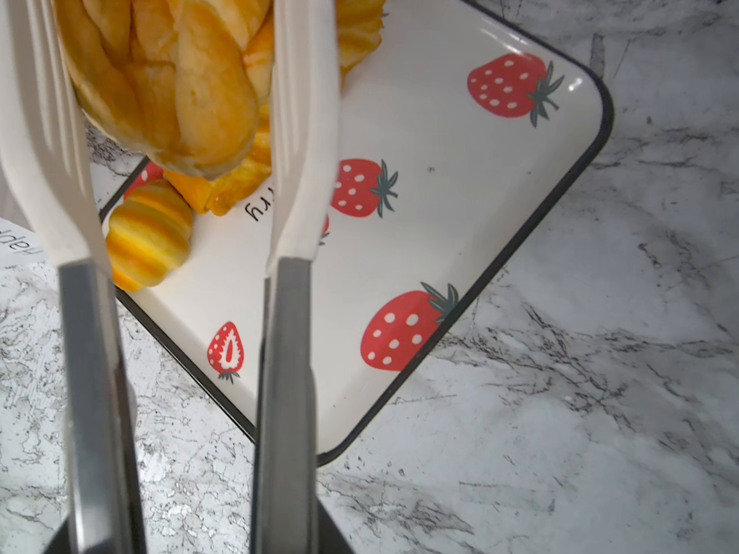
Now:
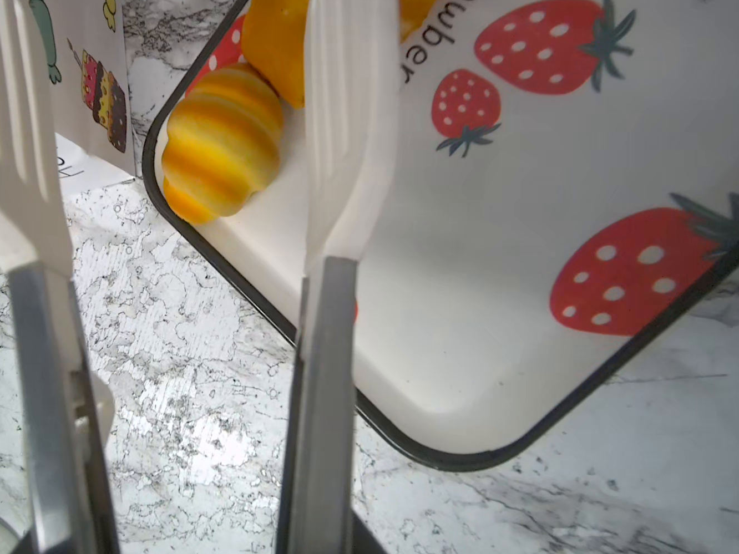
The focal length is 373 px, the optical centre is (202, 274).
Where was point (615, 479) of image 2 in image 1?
[403, 468]
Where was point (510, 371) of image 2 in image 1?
[339, 397]
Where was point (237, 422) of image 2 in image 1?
[157, 446]
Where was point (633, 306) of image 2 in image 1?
[402, 352]
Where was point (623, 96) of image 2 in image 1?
[394, 221]
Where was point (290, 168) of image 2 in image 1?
[195, 255]
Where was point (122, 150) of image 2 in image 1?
hidden
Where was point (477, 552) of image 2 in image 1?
hidden
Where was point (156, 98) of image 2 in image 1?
[101, 193]
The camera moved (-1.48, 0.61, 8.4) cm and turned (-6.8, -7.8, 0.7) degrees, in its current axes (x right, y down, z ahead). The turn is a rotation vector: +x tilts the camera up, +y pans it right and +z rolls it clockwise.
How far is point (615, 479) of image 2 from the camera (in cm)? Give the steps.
In image 1: (403, 468)
Lens distortion: small, but non-square pixels can throw off triangulation
Depth by eye ~ 18.1 cm
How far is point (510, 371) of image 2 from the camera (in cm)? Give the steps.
In image 1: (339, 397)
Lens distortion: small, but non-square pixels can throw off triangulation
Depth by eye ~ 19.2 cm
